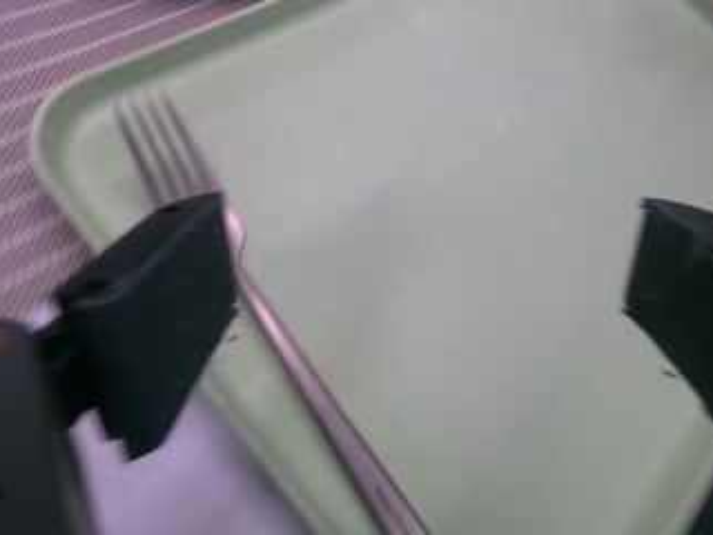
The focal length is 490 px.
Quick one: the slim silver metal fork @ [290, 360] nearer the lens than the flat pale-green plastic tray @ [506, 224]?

Yes

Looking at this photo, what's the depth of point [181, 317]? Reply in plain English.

That's 8.3 centimetres.

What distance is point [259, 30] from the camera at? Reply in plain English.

Close to 22.2 centimetres.

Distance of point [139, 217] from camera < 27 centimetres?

Yes

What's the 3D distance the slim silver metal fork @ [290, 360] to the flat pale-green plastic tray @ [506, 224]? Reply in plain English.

Close to 11.1 centimetres.

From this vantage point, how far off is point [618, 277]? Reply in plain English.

That's 21.1 centimetres.

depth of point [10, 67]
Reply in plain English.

Its depth is about 19.8 centimetres.

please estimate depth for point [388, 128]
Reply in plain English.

The camera is 21.8 centimetres from point [388, 128].

